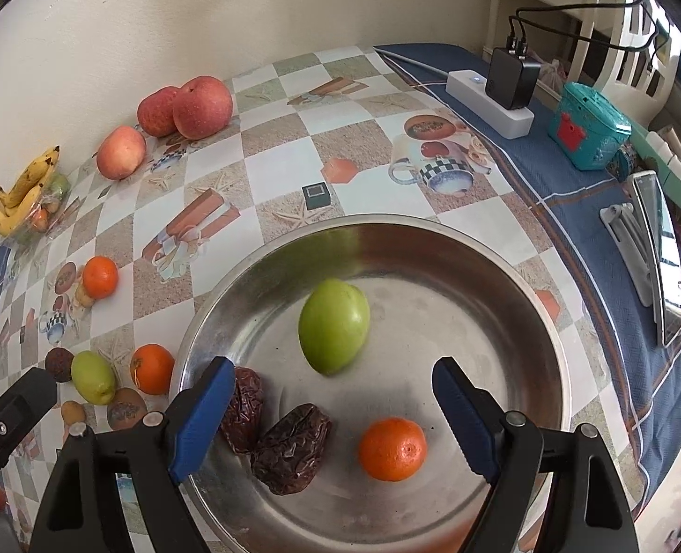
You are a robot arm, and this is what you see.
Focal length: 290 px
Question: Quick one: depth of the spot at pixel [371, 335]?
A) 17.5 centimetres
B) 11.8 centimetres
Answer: A)

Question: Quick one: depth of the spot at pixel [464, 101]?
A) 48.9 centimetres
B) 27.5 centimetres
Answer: B)

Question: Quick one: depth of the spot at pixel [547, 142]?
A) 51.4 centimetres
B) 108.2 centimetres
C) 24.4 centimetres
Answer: C)

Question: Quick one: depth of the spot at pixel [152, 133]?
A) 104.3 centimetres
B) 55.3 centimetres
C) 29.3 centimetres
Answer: C)

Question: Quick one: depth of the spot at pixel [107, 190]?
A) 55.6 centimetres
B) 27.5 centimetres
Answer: B)

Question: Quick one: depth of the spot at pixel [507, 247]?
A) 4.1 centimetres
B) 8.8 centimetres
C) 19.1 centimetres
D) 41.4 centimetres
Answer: C)

